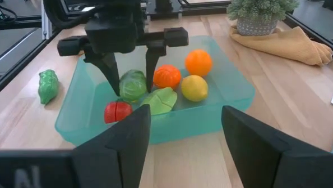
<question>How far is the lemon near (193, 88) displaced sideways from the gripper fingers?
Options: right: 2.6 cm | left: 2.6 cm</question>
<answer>right: 2.6 cm</answer>
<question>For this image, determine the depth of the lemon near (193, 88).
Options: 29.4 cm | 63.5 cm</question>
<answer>29.4 cm</answer>
